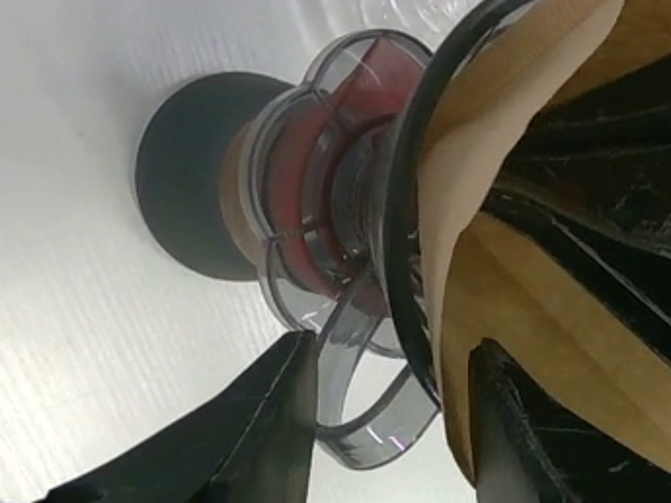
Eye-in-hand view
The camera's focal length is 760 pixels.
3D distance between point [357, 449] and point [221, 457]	80 mm
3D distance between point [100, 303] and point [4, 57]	102 mm
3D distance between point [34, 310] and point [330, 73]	169 mm
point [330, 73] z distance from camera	215 mm
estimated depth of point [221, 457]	87 mm
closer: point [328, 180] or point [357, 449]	point [357, 449]
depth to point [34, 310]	310 mm
